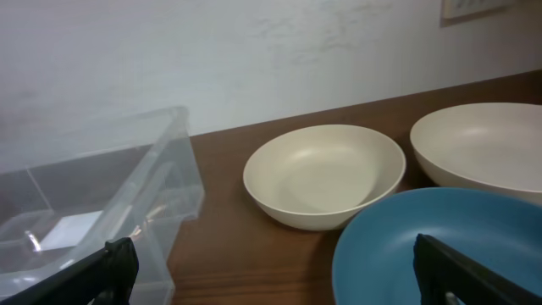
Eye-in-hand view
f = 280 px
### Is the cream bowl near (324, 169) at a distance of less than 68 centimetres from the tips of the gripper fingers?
Yep

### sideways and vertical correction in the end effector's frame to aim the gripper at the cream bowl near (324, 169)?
Right: 8.3 centimetres, down: 12.6 centimetres

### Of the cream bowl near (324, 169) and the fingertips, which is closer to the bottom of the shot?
The fingertips

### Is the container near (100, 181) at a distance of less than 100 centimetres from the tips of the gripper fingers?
Yep

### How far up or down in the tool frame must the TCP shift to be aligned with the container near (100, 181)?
Down: 15.5 centimetres

